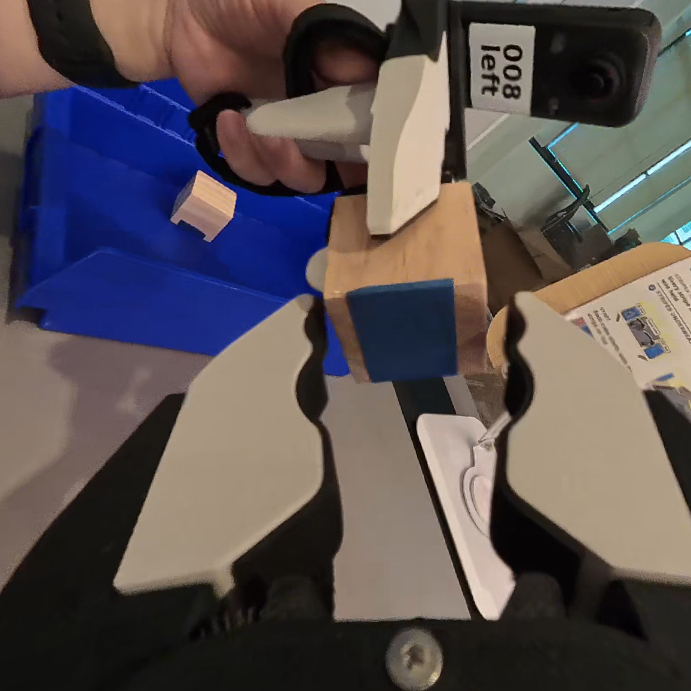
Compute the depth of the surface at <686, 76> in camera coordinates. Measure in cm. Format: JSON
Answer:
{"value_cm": 366.6}
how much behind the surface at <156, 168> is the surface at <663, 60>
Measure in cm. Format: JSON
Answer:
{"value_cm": 293.5}
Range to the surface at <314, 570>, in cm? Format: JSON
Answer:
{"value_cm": 7.9}
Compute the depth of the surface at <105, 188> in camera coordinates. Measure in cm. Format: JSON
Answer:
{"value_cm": 43.0}
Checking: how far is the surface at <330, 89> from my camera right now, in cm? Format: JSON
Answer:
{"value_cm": 15.1}
